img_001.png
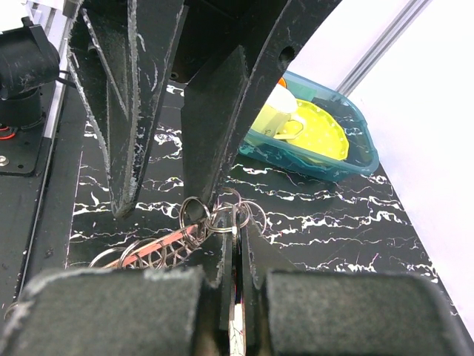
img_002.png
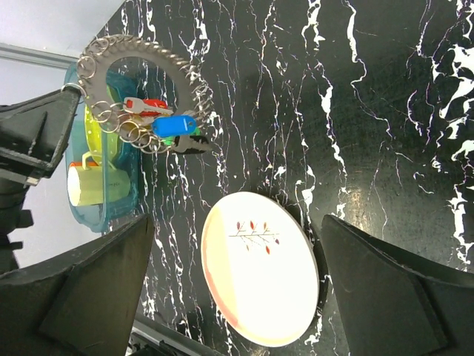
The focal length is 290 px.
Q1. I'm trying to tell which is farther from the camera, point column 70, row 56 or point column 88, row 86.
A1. Point column 70, row 56

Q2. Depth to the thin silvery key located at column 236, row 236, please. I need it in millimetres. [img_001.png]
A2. Approximately 115 millimetres

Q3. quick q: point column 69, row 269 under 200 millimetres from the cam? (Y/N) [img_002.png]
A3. Y

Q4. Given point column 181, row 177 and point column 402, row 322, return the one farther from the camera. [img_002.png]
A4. Point column 181, row 177

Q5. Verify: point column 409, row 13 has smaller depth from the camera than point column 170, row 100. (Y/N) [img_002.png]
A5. Y

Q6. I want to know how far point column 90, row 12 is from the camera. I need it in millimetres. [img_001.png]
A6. Approximately 115 millimetres

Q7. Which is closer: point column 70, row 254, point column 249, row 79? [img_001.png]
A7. Point column 249, row 79

